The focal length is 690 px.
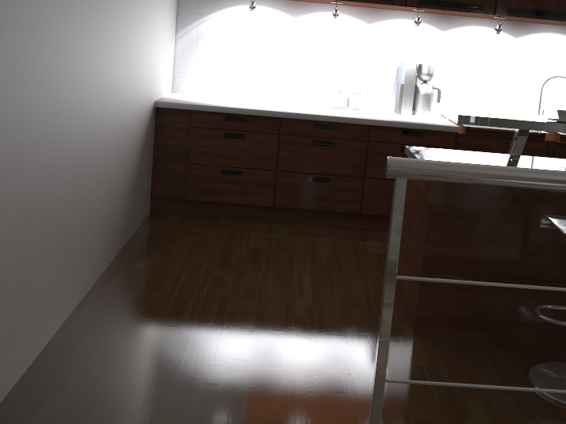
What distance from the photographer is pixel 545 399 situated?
9.26ft

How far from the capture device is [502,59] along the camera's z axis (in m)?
5.24

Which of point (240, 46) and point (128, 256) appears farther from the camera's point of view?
point (240, 46)

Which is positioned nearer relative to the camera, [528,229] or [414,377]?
[414,377]

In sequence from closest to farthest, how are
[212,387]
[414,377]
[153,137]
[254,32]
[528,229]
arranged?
[212,387] → [414,377] → [528,229] → [153,137] → [254,32]

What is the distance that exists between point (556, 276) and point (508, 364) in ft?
1.59

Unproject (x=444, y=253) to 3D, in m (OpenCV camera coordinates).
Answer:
(0.75, 0.19, 3.22)

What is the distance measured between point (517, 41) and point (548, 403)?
10.7ft

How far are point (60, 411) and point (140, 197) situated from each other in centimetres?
221

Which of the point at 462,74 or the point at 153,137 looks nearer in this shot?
the point at 153,137

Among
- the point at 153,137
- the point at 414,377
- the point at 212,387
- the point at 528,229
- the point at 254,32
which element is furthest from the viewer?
the point at 254,32

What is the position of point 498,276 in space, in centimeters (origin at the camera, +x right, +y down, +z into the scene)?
(100, 30, 324)

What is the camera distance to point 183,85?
17.5ft

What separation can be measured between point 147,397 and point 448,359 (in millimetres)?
1294

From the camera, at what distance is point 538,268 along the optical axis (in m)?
3.23

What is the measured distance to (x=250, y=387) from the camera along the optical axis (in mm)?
2772

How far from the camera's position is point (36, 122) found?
8.37 feet

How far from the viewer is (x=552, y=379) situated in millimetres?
2947

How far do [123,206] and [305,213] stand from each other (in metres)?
1.37

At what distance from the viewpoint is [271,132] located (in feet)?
15.7

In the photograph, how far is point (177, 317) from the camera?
3338mm

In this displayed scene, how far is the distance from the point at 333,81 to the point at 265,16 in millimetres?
720

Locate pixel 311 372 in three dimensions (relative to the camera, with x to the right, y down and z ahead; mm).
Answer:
(117, 641, 2910)
